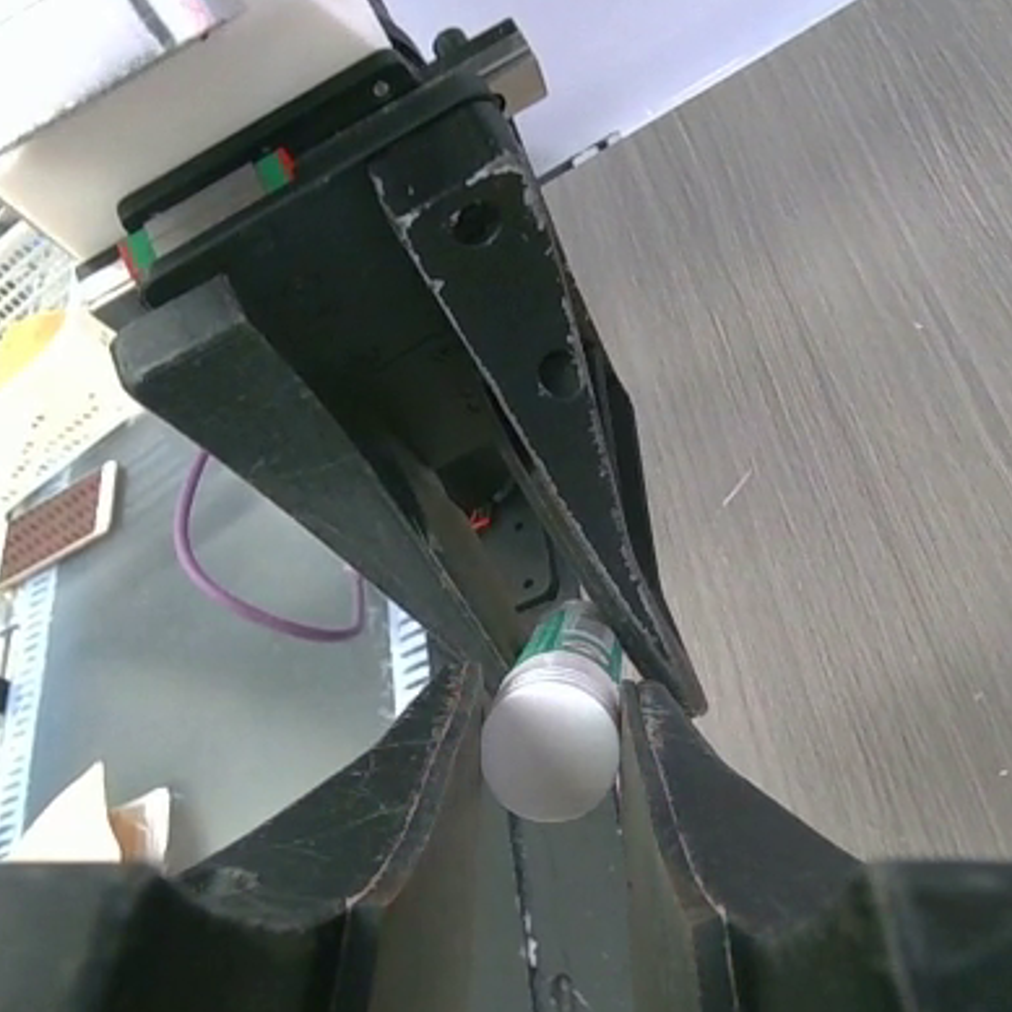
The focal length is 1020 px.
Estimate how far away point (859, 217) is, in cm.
57.6
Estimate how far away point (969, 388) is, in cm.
49.7
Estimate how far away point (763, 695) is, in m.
0.48
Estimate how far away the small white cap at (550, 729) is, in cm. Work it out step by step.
Real size ~ 2.0 cm
Edges: (550, 680), (550, 820)
Size in pixels = 820 - 680 = 140 px
Depth = focal length * real size / size in pixels = 1020 * 2.0 / 140 = 14.6 cm
